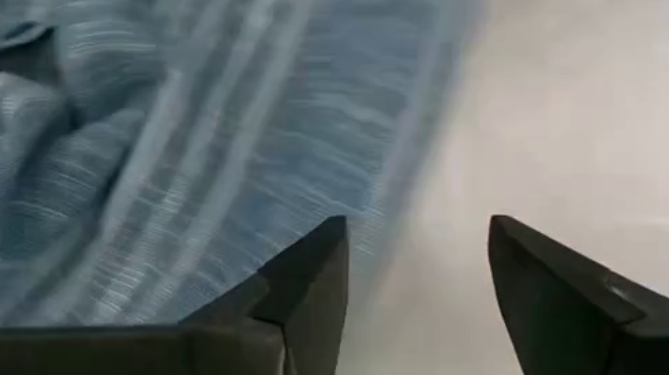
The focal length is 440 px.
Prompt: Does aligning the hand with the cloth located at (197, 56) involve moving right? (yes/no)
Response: No.

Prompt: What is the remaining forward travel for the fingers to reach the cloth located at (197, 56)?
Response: 7.8 centimetres.

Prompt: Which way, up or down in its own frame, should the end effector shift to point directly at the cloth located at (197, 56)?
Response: Up.

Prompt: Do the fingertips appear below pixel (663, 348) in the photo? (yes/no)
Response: No.

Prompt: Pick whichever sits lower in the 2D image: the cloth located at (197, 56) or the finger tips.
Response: The finger tips.

